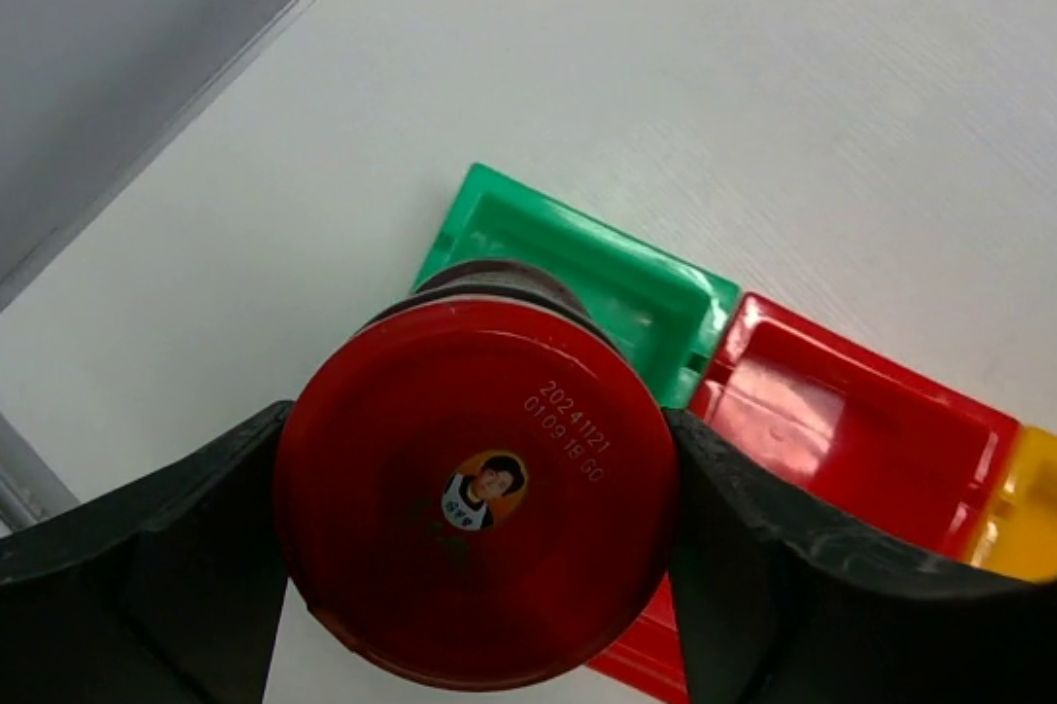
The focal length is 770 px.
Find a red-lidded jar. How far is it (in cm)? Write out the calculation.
Location: (475, 473)
Opposite edges: (318, 617), (631, 370)
Apparent span = sqrt((631 - 318)^2 + (617 - 370)^2) = 399 px
Actual span ≈ 5.9 cm
Distance = focal length * actual span / apparent span = 770 * 5.9 / 399 = 11.4 cm
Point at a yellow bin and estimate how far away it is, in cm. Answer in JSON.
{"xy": [1050, 531], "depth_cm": 36.2}
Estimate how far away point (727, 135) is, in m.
0.379
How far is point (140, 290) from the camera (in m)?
0.396
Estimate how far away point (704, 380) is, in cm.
29.9
